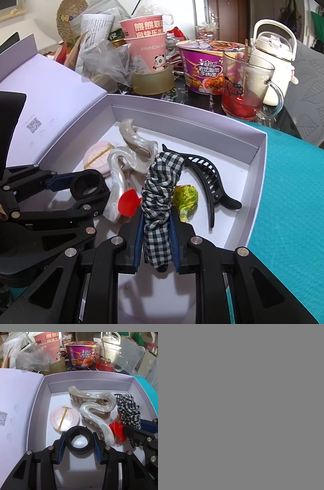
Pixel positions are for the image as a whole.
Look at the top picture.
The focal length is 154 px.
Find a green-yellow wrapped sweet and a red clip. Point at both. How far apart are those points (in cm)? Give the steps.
Green-yellow wrapped sweet: pixel (186, 198), depth ≈ 13.5 cm
Red clip: pixel (129, 202), depth ≈ 12.5 cm
Offset in the image plane ≈ 5.0 cm
Depth offset = 13.5 − 12.5 = 1.0 cm
Straight-line distance = √(offset in the image plane² + depth offset²) = √(5.0² + 1.0²) = 5.1 cm
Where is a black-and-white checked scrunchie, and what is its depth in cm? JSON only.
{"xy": [162, 189], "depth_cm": 10.4}
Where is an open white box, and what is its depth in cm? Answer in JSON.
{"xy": [257, 179], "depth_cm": 11.3}
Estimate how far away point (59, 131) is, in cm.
16.3
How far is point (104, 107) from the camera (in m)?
0.209
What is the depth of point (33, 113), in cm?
15.2
